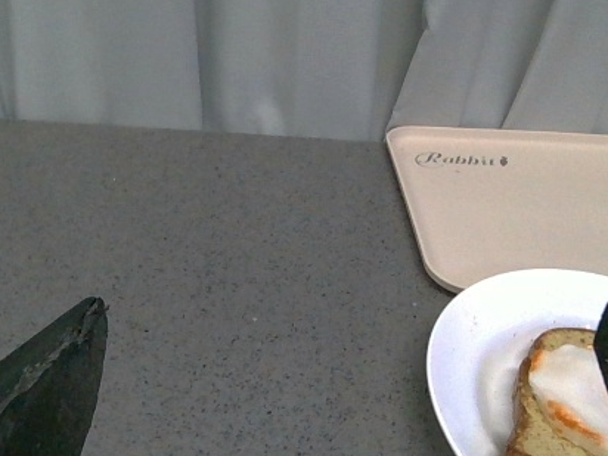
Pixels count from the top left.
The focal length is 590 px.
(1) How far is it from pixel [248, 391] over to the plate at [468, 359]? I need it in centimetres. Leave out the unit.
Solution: 13.9
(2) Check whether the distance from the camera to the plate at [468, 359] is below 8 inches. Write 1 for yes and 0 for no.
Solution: 0
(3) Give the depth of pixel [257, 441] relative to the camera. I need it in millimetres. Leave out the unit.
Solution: 337
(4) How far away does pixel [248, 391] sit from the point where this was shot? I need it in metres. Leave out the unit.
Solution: 0.364
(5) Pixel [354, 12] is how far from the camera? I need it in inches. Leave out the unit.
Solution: 22.3
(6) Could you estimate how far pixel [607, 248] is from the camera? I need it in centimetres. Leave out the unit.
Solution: 52.4
